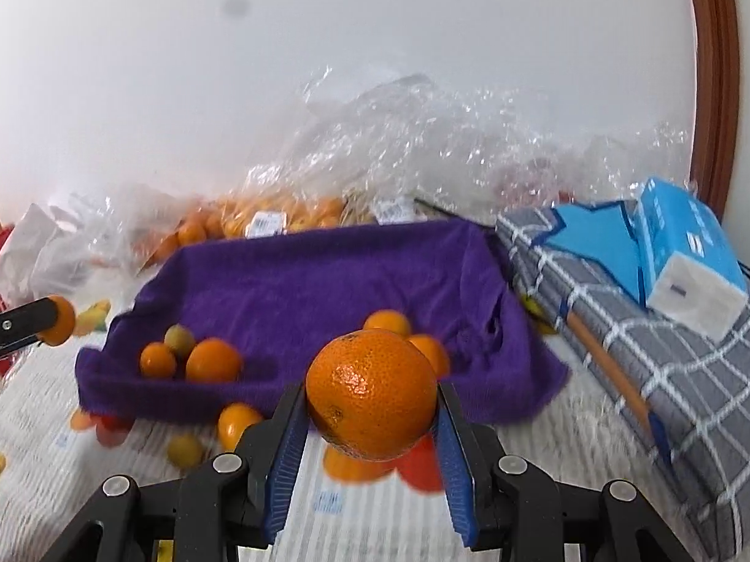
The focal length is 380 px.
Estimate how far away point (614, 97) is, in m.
0.388
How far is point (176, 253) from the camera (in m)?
0.392
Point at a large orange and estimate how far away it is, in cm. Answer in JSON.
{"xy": [371, 387], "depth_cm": 10.3}
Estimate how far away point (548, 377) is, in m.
0.232
